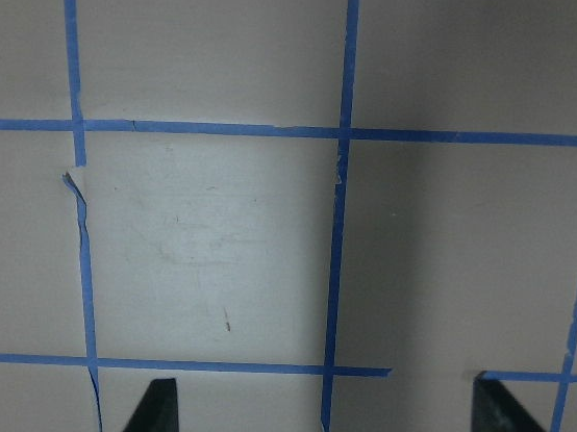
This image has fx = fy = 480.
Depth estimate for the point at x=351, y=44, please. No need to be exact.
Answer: 418 mm
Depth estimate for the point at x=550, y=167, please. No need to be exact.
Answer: 444 mm
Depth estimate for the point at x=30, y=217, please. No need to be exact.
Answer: 456 mm
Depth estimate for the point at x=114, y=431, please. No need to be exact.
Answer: 513 mm
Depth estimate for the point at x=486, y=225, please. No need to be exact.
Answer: 458 mm
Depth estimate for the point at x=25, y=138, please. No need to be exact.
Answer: 439 mm
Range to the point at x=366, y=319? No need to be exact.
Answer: 481 mm
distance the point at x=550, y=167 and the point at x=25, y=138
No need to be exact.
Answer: 483 mm
